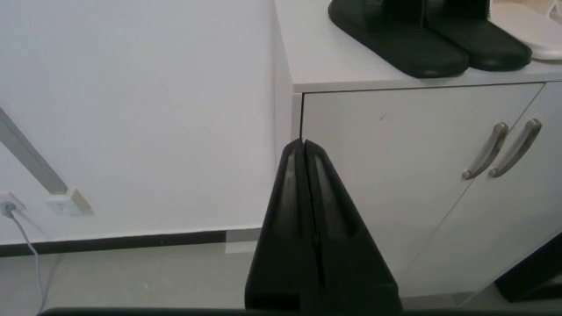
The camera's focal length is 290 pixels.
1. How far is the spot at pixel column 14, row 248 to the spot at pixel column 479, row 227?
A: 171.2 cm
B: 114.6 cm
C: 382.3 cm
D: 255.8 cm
B
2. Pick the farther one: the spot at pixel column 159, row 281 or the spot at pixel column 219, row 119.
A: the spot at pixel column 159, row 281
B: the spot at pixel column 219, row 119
A
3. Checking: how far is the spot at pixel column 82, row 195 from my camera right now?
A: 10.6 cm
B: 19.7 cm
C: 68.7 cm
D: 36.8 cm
C
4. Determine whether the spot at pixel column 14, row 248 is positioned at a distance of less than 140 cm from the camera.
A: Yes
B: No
A
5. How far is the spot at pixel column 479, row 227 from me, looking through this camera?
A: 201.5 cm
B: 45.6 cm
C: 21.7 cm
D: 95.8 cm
B
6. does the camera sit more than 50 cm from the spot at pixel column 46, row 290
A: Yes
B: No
A
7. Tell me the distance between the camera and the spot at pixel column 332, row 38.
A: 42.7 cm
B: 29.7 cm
B
